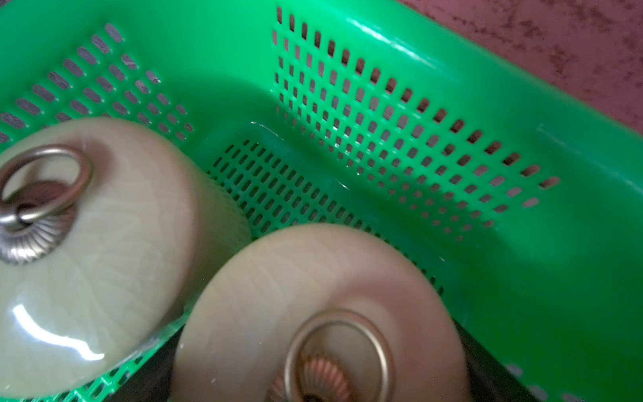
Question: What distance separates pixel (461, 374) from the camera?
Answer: Close to 2.9 in.

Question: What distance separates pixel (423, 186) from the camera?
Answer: Close to 5.7 in.

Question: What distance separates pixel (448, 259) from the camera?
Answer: Close to 6.5 in.

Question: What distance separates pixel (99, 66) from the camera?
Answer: Close to 4.7 in.

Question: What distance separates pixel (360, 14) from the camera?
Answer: Close to 3.9 in.

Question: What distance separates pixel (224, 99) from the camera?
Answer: Close to 6.5 in.

